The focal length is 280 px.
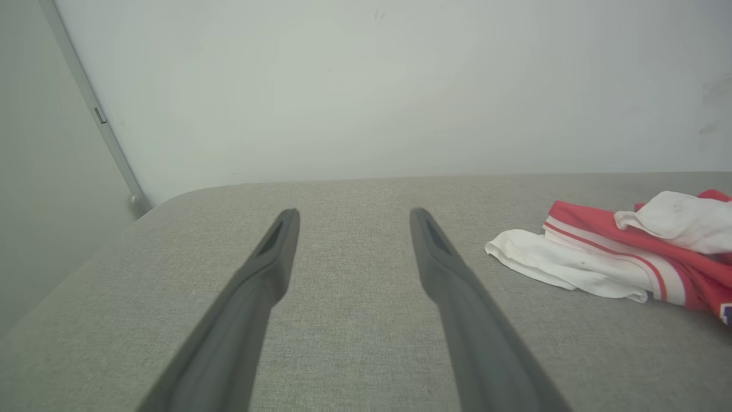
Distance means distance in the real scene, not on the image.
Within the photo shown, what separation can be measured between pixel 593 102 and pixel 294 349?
737 millimetres

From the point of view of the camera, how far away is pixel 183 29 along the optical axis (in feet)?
1.81

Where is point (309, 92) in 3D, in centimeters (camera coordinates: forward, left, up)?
(60.5, 12.2, 22.6)

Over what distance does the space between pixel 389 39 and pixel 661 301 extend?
0.56 metres

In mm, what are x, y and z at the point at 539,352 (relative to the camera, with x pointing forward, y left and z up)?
(197, -126, -114)

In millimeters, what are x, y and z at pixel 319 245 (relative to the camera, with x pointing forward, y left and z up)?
(313, 51, -55)

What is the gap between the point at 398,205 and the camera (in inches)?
15.07

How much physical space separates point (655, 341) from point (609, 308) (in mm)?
35

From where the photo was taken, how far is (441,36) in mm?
544

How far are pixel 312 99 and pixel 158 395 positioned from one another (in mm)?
620

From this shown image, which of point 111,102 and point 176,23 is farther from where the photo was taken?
point 111,102

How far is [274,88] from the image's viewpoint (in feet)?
1.98

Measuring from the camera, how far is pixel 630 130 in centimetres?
61.0

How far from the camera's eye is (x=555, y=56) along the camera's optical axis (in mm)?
548

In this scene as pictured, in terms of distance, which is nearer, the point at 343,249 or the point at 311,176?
the point at 343,249

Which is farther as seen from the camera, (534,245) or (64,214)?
(64,214)

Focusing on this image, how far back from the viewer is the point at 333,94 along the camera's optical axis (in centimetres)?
60.5

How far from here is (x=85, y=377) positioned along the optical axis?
199mm

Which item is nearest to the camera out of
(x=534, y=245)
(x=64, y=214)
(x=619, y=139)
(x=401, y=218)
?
(x=534, y=245)

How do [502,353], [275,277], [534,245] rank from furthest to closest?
[534,245] → [275,277] → [502,353]

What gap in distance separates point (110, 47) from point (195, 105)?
0.682 feet

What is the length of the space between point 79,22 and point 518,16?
89.9cm

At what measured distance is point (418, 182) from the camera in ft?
1.48
